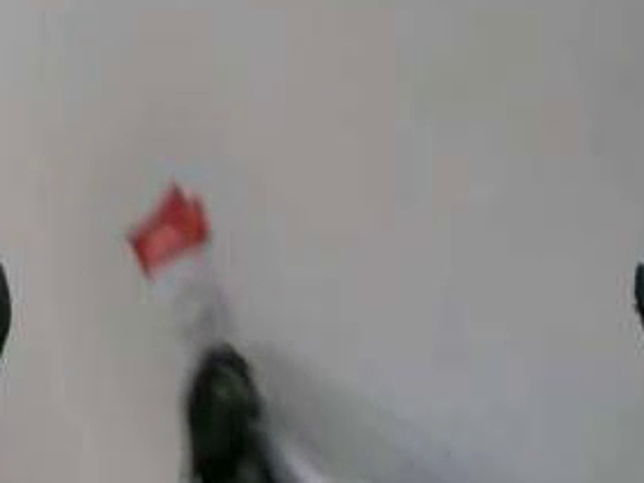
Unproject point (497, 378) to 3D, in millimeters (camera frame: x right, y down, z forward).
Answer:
(88, 53, 390)

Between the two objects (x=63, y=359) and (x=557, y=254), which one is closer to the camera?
(x=557, y=254)

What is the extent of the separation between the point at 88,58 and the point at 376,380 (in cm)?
24.9

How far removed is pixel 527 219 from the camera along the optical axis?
376mm

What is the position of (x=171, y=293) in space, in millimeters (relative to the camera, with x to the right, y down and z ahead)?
(-100, 25, 480)

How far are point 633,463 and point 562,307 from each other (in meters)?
0.063

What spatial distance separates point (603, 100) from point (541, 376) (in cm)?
10.3

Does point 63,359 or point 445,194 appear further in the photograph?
point 63,359

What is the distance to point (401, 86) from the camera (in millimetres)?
397

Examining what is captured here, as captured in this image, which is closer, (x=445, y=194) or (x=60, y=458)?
(x=445, y=194)

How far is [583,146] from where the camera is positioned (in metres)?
0.361

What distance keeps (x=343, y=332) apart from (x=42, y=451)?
273mm

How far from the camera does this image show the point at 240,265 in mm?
454

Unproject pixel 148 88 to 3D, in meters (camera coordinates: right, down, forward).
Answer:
(-0.112, -0.073, 0.470)

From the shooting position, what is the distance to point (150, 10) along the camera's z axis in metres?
0.462

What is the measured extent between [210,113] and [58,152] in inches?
5.19

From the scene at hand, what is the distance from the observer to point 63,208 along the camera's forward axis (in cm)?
51.4

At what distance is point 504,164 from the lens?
378 mm

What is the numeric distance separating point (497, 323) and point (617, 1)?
0.410 ft

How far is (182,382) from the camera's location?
48.2 centimetres

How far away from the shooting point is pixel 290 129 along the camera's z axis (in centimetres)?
42.8
